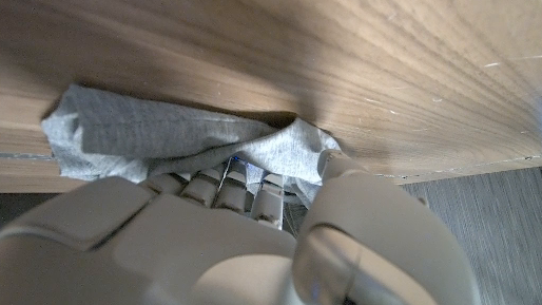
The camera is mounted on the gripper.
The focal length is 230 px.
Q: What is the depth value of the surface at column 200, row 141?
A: The camera is 4.4in from the surface at column 200, row 141.
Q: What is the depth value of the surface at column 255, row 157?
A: The camera is 5.0in from the surface at column 255, row 157.
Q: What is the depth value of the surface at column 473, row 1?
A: The camera is 3.4in from the surface at column 473, row 1.
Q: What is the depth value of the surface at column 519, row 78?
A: The camera is 5.8in from the surface at column 519, row 78.
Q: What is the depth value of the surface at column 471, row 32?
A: The camera is 4.0in from the surface at column 471, row 32.
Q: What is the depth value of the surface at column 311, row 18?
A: The camera is 3.1in from the surface at column 311, row 18.
